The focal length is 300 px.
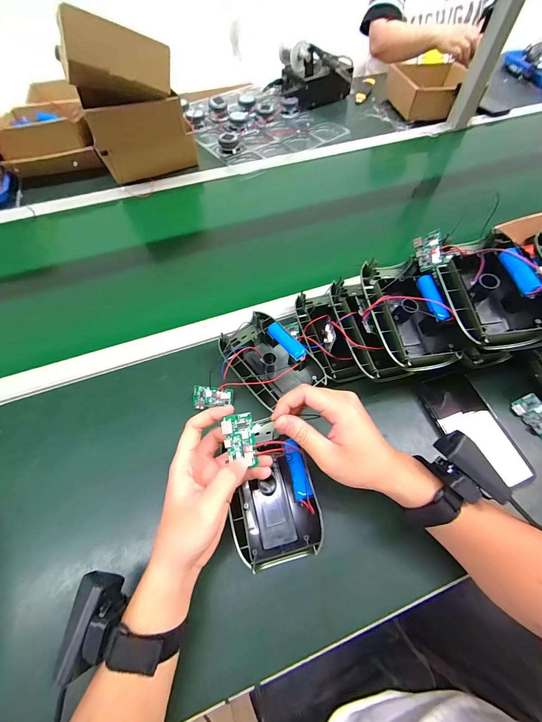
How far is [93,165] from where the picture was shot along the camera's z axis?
68.1 centimetres

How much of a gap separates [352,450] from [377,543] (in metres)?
0.147

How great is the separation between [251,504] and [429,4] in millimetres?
1655

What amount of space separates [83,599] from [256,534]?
0.169 m

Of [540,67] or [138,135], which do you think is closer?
[138,135]

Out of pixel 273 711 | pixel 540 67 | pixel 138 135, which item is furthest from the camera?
pixel 540 67

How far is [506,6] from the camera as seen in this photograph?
629mm

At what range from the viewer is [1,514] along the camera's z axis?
14.08 inches

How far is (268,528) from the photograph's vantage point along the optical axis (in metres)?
0.342

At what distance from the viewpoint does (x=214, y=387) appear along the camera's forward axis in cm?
41.1

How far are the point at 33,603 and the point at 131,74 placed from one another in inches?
31.84

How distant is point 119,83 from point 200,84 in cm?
189.0

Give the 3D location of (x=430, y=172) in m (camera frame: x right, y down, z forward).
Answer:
(0.495, -0.586, 0.925)

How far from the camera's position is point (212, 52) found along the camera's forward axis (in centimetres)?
177.2

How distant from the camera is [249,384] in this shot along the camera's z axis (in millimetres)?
409

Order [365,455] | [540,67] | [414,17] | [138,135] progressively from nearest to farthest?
[365,455], [138,135], [540,67], [414,17]

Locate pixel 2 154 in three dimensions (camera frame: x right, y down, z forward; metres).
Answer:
(-0.590, -0.453, 0.653)

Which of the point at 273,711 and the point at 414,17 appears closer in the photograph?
the point at 273,711

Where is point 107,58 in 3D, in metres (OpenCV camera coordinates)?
(-0.284, -0.524, 0.515)

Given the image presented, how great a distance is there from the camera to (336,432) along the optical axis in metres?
0.282

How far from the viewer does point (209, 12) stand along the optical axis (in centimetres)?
163.8

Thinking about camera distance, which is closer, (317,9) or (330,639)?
(330,639)

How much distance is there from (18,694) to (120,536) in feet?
0.470
